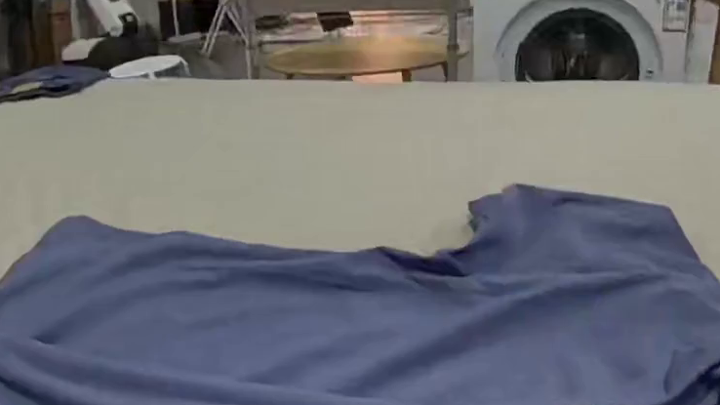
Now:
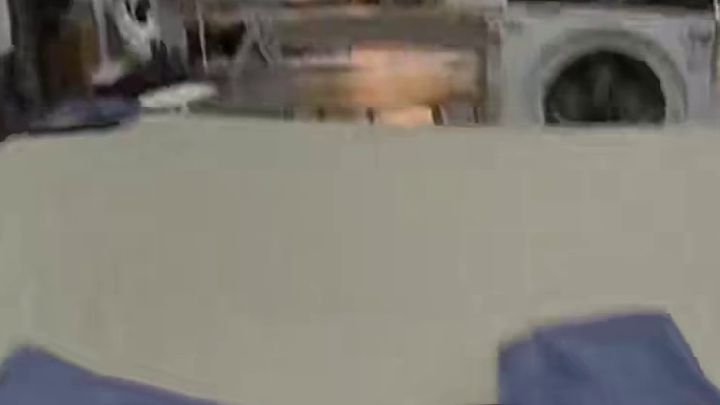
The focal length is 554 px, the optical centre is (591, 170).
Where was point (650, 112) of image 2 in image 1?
[623, 73]
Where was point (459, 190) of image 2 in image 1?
[422, 140]
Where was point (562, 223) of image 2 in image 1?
[528, 170]
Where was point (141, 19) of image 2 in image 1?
out of view
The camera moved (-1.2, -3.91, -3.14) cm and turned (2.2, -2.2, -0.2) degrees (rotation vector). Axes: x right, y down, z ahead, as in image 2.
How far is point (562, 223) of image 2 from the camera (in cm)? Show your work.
Same point in image 1: (528, 170)
Lens distortion: small
Without the rotation = (528, 170) rotated by (-2.2, 2.2, 0.2) degrees = (549, 191)
Parallax in y = 191 − 223 = -32 px
Pixels from centre = 191 − 170 = 21 px
Depth = (focal length × move down − pixels from centre × move ahead) / parallax = (554 × (-3.91) − 21 × (-3.14)) / (-32) = (-2166.14 − (-65.94)) / (-32) = -2100.2 / (-32) = 65.6 cm
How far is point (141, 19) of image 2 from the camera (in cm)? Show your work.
Same point in image 1: out of view, so can't triangulate
Depth by eye ≈ 289.0 cm
